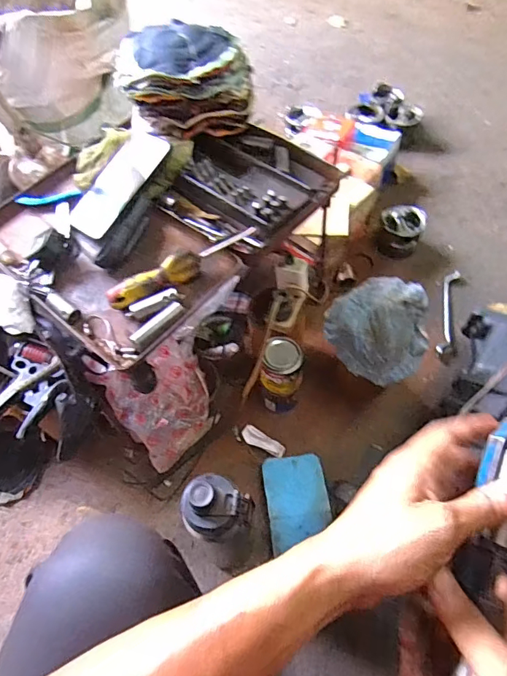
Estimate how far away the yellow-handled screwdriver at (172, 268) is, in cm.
57.4
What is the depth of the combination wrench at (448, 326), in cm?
95.5
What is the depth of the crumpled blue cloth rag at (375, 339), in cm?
72.4
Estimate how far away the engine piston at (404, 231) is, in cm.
105.6
